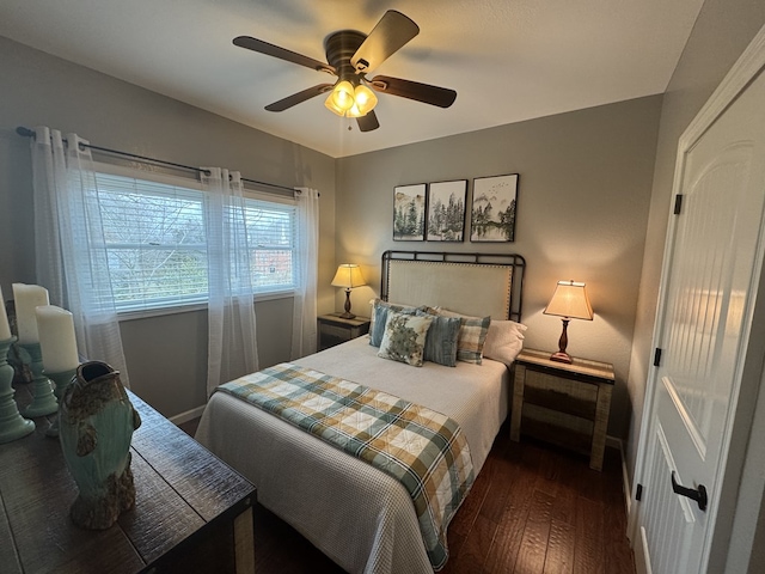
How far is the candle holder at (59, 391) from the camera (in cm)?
84.8
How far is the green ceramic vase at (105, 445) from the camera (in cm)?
64.0
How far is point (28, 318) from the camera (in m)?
1.02
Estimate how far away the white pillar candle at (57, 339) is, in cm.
83.1
